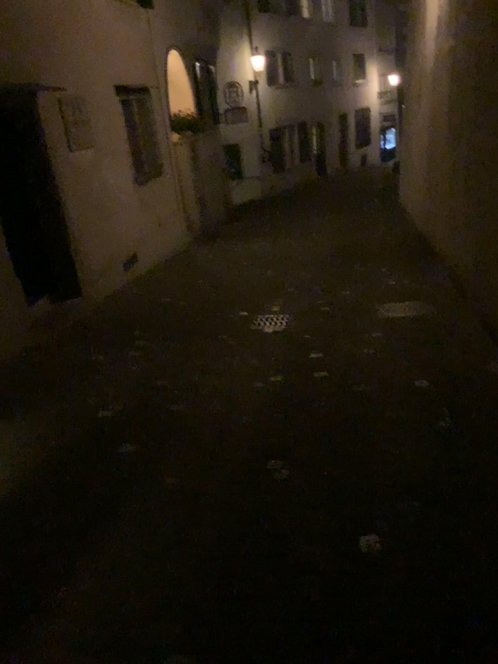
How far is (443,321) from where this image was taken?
4.48m

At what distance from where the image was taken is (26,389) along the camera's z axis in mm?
4027

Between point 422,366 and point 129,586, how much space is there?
8.14ft

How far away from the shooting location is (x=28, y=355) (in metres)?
4.84

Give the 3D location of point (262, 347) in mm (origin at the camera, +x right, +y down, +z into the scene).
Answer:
(117, 189, 4551)

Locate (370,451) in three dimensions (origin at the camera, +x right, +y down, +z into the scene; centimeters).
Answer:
(62, 64, 277)

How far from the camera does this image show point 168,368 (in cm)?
428

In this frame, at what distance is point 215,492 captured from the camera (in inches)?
103

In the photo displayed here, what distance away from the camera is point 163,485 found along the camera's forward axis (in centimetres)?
272

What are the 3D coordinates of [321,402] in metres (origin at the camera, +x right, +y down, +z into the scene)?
(0.46, 0.48, 3.45)

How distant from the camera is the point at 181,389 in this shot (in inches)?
153

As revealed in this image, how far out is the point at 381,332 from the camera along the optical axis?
4.48 meters

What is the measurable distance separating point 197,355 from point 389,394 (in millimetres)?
1730

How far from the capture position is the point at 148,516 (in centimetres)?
248
